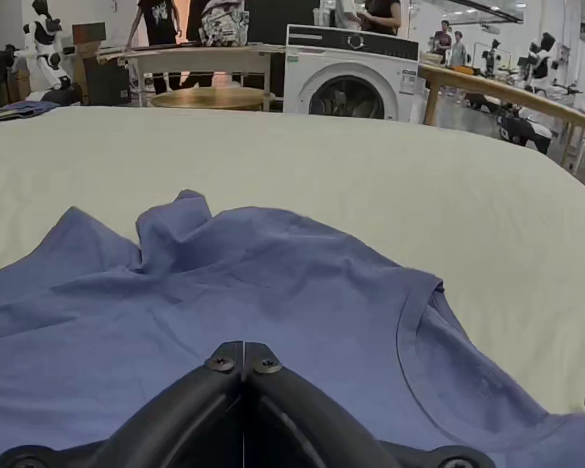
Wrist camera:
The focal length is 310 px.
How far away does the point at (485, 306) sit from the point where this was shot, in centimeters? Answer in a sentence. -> Measured from the camera, the point at (485, 306) is 28 cm away.
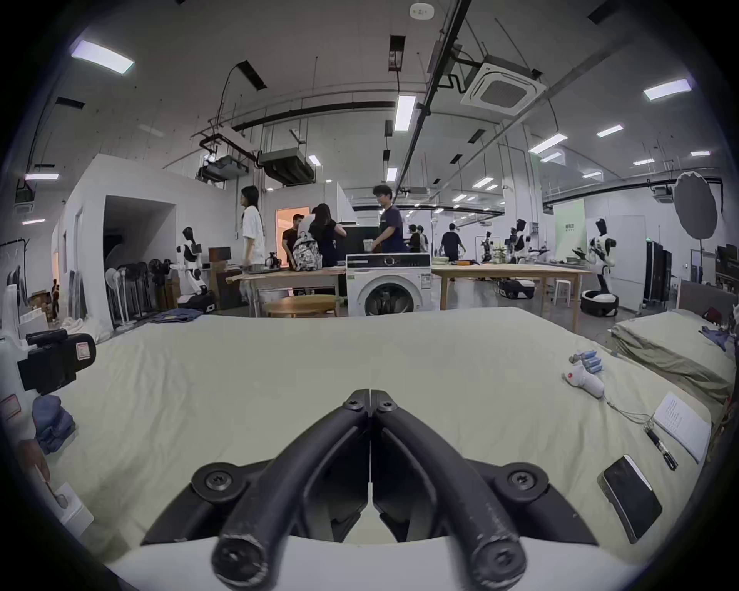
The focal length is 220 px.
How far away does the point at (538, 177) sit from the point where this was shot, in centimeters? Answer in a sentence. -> Measured from the camera, the point at (538, 177) is 487 cm away.
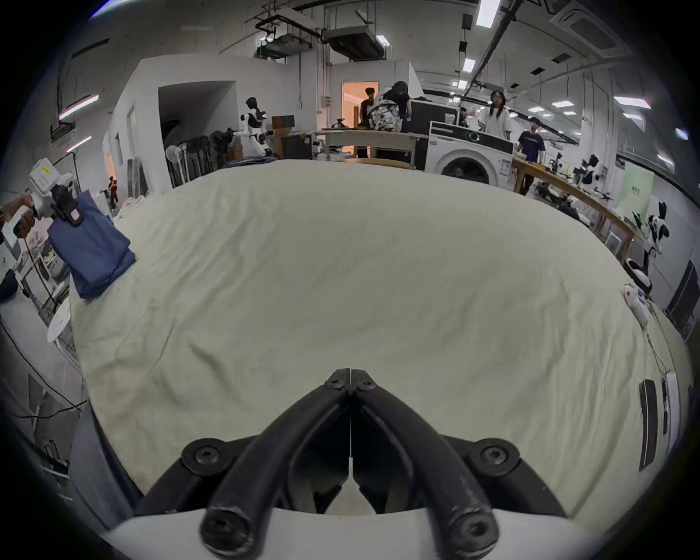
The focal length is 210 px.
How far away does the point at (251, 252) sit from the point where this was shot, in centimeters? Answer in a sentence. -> Measured from the camera, the point at (251, 252) is 29 cm away.
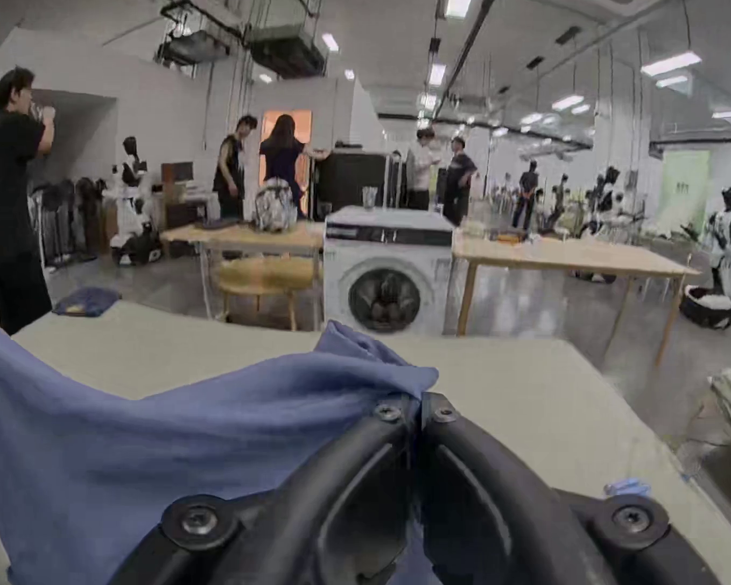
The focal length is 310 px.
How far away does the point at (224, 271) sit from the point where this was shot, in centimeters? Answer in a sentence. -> Measured from the camera, the point at (224, 271) is 194 cm away.
